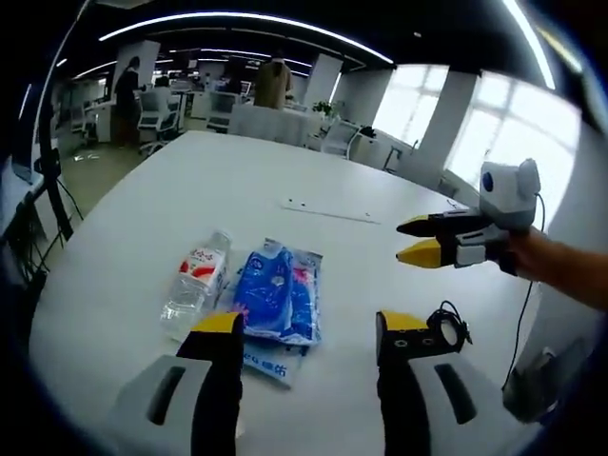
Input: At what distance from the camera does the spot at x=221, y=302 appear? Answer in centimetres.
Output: 22.4
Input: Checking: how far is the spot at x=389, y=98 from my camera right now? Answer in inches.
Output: 135.8
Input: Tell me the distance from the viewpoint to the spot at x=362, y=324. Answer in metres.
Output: 0.271
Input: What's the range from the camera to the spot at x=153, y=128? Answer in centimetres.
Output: 183.6
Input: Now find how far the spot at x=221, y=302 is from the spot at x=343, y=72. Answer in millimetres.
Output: 7168
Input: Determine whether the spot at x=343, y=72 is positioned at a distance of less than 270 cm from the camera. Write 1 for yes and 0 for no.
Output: 0
